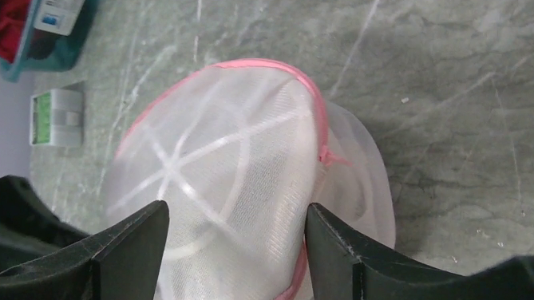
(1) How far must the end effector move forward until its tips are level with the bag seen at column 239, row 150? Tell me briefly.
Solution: Around 1.0 inches to go.
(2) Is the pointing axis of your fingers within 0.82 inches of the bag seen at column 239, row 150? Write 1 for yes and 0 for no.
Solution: 1
